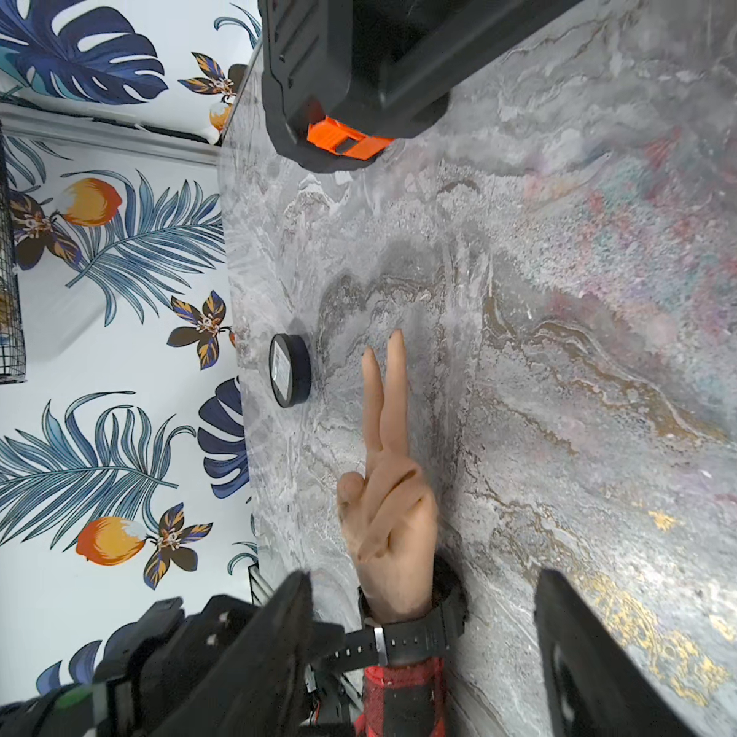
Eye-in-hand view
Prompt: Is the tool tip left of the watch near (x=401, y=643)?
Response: No.

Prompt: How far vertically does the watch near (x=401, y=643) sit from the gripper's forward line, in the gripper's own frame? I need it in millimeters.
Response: You need 167 millimeters down.

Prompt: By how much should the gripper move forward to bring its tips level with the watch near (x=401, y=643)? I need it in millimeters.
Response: The watch near (x=401, y=643) is 90 millimeters ahead.

